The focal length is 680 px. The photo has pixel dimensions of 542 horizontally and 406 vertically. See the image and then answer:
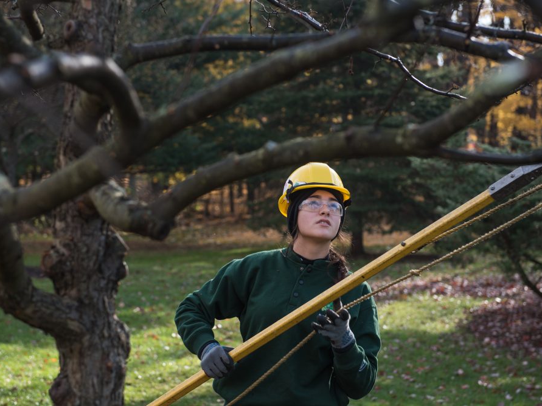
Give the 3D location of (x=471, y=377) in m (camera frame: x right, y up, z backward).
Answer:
(2.38, -2.07, -8.05)

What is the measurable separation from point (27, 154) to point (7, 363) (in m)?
10.2

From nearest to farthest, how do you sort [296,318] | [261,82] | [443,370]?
[261,82]
[296,318]
[443,370]

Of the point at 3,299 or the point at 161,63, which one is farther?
the point at 161,63

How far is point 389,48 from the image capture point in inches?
511

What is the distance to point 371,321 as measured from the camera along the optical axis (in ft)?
11.6

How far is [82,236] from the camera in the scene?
13.6 ft

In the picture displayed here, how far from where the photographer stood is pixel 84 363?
427 centimetres

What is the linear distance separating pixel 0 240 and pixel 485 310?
10465mm

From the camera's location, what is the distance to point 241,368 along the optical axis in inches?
134

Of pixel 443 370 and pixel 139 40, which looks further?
pixel 139 40

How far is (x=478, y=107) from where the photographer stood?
5.34ft

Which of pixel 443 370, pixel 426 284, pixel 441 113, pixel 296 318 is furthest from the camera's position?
pixel 441 113

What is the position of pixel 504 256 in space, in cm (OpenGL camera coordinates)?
(320, -74, -926)

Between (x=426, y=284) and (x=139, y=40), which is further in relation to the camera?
(x=139, y=40)

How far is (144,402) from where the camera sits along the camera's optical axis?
7212 mm

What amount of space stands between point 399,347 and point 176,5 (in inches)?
597

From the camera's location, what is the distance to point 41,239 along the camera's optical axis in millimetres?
23674

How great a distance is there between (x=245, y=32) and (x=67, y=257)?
20.1 metres

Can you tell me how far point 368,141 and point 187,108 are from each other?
1.47ft

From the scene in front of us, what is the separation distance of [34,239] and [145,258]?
6.28 meters

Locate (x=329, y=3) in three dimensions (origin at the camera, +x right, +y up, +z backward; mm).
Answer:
(322, 1099, -3745)

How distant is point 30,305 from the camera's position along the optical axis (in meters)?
3.69
